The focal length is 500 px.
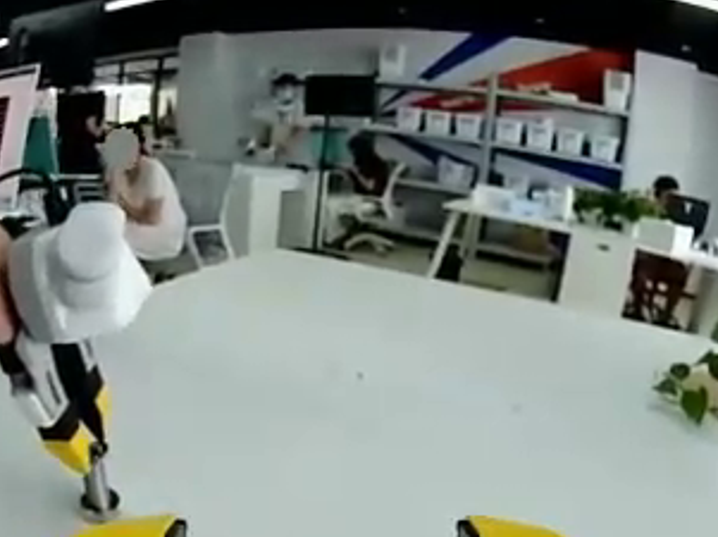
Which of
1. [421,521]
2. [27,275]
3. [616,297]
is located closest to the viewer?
[27,275]

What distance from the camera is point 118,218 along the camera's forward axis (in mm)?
247

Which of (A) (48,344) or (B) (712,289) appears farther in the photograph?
(B) (712,289)

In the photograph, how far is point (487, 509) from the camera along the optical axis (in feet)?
1.379

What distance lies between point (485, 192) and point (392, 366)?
268.9 centimetres

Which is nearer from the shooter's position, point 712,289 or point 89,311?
point 89,311

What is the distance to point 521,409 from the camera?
62.1 centimetres

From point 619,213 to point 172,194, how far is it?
8.833 ft

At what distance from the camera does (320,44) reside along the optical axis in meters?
5.379

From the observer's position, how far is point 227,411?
0.540 m

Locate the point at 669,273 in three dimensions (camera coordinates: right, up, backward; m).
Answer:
(2.210, 0.002, -3.103)

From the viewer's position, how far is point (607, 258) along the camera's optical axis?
260.8cm

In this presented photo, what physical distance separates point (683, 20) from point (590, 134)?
5.821 feet

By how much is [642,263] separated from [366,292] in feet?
9.058

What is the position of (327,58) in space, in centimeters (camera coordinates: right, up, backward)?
(-30.6, 238.6, -538.3)

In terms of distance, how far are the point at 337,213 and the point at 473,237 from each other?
1275 millimetres

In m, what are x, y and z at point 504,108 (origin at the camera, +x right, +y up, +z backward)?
(1.491, 1.618, -4.800)

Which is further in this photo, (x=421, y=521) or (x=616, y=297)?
(x=616, y=297)

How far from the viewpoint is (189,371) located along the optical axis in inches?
24.41

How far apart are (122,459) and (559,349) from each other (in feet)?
2.400

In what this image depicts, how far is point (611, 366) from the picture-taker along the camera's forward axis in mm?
794

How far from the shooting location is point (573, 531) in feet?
1.287

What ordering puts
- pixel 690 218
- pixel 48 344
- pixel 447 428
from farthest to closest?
pixel 690 218 > pixel 447 428 > pixel 48 344
